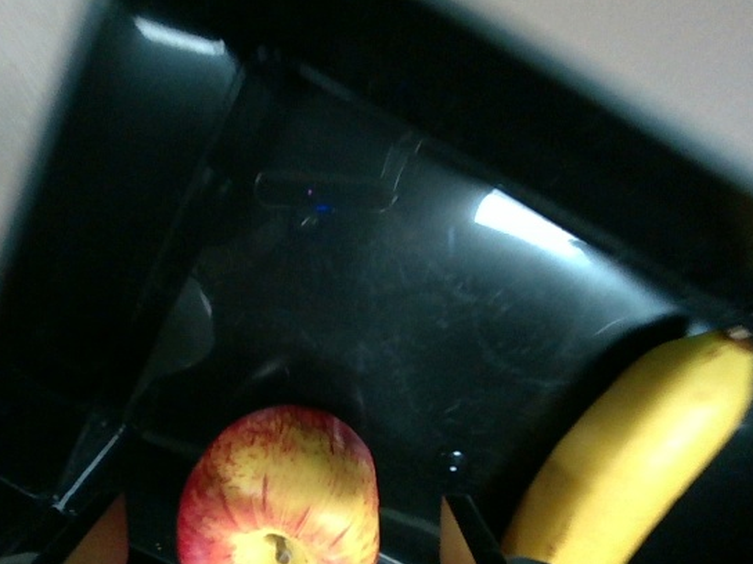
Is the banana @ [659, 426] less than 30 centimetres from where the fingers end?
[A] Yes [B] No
[A] Yes
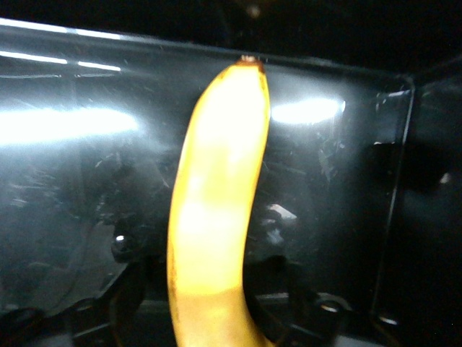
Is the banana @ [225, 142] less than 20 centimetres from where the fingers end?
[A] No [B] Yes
[B] Yes
